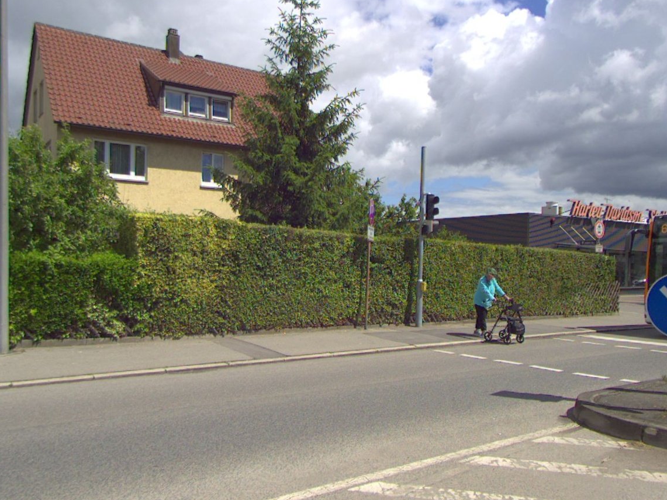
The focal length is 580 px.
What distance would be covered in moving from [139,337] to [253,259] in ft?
8.83

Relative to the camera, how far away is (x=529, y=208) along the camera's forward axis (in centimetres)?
3126

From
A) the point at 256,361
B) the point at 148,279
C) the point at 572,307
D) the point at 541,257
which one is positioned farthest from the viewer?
the point at 572,307

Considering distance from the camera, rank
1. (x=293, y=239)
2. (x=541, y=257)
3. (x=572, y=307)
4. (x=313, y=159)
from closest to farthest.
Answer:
(x=293, y=239) < (x=313, y=159) < (x=541, y=257) < (x=572, y=307)

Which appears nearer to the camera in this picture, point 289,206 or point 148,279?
point 148,279

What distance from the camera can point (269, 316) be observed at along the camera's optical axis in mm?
11823

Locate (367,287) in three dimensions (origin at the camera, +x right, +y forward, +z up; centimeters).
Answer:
(77, 1344, -84)

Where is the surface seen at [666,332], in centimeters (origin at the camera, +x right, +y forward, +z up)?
(314, 562, -75)

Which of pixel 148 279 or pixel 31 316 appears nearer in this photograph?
pixel 31 316

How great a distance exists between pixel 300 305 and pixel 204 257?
2.51 metres

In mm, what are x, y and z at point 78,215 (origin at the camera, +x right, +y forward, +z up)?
(-4700, 10361, 611)

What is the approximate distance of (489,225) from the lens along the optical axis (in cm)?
3294

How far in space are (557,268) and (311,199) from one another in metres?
8.33

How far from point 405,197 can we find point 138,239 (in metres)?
18.4

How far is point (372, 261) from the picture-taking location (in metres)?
13.4

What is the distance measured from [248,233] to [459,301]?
6694mm

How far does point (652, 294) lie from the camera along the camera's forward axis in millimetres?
5723

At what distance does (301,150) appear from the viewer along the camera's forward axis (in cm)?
1664

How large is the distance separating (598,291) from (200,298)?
14.6m

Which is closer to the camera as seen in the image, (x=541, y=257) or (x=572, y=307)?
(x=541, y=257)

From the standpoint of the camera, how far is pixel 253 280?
37.6 feet

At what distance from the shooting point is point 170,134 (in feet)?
76.8

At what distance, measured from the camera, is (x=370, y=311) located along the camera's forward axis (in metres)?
13.6
